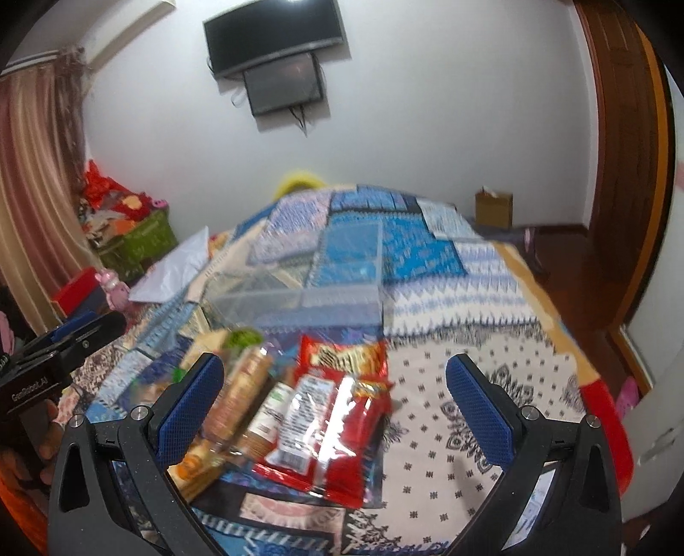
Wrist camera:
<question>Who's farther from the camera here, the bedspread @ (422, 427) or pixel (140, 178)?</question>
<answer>pixel (140, 178)</answer>
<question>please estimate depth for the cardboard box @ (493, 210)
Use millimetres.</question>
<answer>1133 millimetres</answer>
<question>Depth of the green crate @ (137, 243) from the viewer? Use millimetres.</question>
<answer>1268 millimetres</answer>
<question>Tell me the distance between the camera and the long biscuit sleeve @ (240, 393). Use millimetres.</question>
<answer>210 millimetres</answer>
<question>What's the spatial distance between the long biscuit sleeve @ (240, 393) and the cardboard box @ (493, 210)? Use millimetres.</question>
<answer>1367 millimetres</answer>
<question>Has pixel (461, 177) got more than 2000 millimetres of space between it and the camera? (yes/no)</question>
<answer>no</answer>
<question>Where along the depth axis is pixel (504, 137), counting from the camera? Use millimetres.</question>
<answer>1141 millimetres</answer>
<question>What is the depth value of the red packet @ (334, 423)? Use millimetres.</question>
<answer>185 millimetres</answer>
